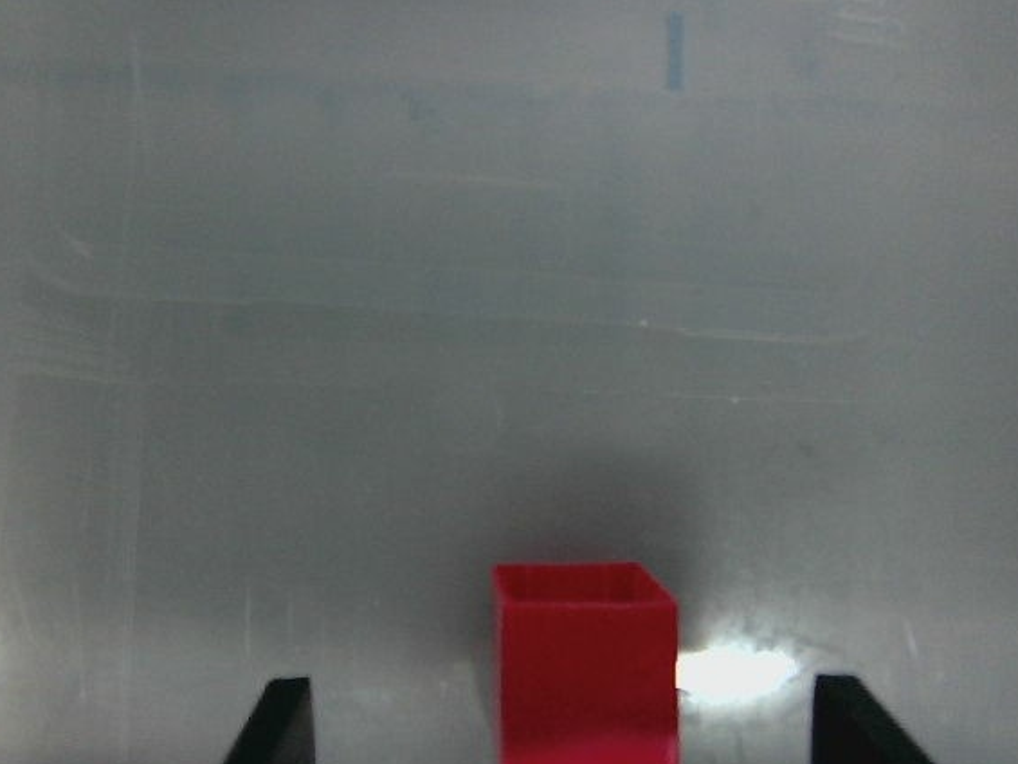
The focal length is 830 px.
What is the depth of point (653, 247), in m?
0.19
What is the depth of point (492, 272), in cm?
18.4
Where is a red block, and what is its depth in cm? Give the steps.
Pixel: (588, 629)
Opposite edges: (500, 692), (674, 689)
Span in the image = sqrt((674 - 500)^2 + (692 - 689)^2) = 174 px
Physical span: about 3.0 cm
Depth = focal length * physical span / span in the image = 830 * 3.0 / 174 = 14.3 cm
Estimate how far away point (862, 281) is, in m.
0.19
